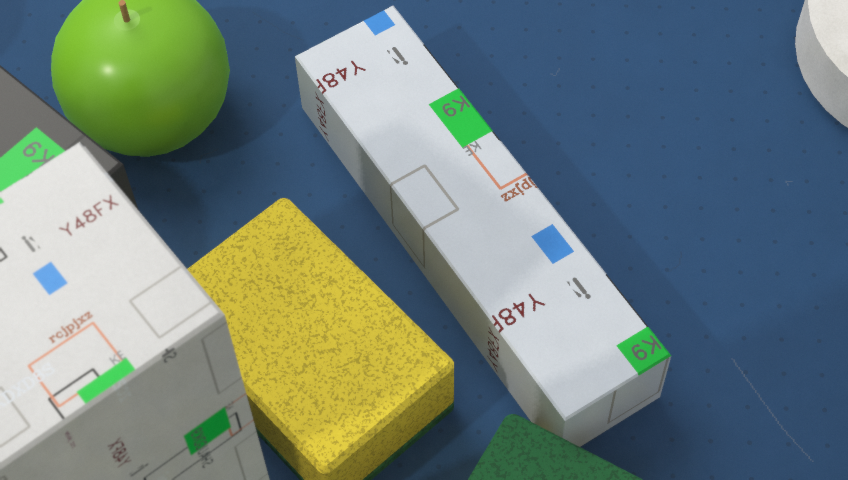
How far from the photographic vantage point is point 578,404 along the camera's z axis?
0.546 m

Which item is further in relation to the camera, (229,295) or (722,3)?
(722,3)

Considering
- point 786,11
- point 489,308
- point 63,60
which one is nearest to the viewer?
point 489,308

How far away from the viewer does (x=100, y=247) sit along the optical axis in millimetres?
312

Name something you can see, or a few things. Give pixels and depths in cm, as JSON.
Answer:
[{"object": "sponge", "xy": [323, 350], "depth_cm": 55.5}]

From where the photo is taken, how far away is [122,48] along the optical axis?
1.940 feet

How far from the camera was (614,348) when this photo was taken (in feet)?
1.824

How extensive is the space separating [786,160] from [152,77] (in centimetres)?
24.7

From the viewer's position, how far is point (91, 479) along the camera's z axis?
31.8cm

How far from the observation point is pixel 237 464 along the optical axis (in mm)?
361

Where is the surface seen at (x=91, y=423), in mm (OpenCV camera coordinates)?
(-62, 34, 301)

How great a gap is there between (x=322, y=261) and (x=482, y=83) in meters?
0.124

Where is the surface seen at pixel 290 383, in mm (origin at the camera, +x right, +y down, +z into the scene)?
(-45, 49, 549)

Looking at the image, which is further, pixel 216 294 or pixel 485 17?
pixel 485 17

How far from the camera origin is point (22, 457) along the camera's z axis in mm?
293

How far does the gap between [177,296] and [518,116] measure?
356mm

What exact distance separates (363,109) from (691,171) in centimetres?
13.2

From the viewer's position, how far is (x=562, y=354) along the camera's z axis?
555 mm
